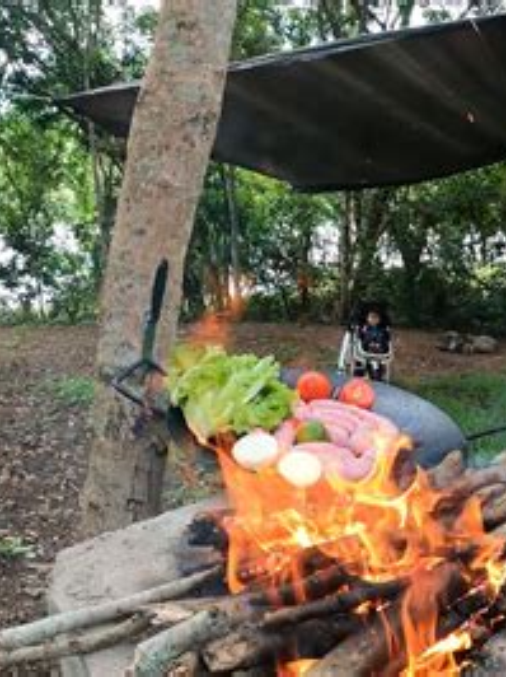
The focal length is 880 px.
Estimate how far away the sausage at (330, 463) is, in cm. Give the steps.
Opposite edges: (293, 448), (374, 463)
Physical size ≈ 20.6 cm
Size in the image = √((374 - 293)² + (463 - 448)²) = 82 px
Distance = focal length × physical size / size in the image = 880 × 20.6 / 82 = 221.1 cm
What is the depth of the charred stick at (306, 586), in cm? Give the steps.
Opposite edges: (266, 603), (347, 572)
Physical size ≈ 18.2 cm
Size in the image = √((347 - 266)² + (603 - 572)²) = 87 px
Distance = focal length × physical size / size in the image = 880 × 18.2 / 87 = 184.1 cm
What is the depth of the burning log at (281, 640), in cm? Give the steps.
Opposite edges: (202, 654), (359, 626)
Physical size ≈ 32.3 cm
Size in the image = √((359 - 202)² + (654 - 626)²) = 159 px
Distance = focal length × physical size / size in the image = 880 × 32.3 / 159 = 178.8 cm
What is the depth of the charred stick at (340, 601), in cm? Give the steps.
Opposite edges: (261, 627), (403, 581)
Physical size ≈ 31.2 cm
Size in the image = √((403 - 261)² + (627 - 581)²) = 149 px
Distance = focal length × physical size / size in the image = 880 × 31.2 / 149 = 184.3 cm
